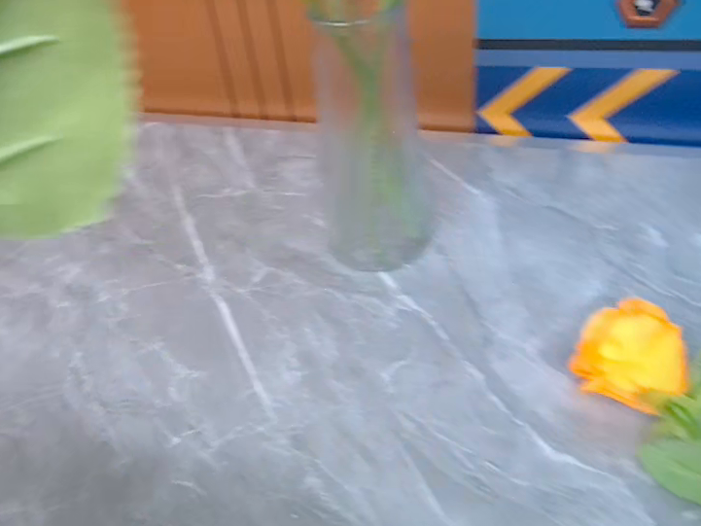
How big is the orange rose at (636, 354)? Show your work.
Real size: about 5.8 cm
Edges: (619, 401), (654, 305)
Size in the image = sqrt((654 - 619)^2 + (401 - 305)^2) = 102 px
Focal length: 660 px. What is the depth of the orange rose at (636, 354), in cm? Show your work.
Distance from the camera = focal length * real size / size in the image = 660 * 5.8 / 102 = 37.5 cm
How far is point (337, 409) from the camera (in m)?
0.447
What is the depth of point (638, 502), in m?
0.365
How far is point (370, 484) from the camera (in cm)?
40.4
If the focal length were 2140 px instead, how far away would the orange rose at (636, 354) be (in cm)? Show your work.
Distance from the camera = focal length * real size / size in the image = 2140 * 5.8 / 102 = 121.7 cm
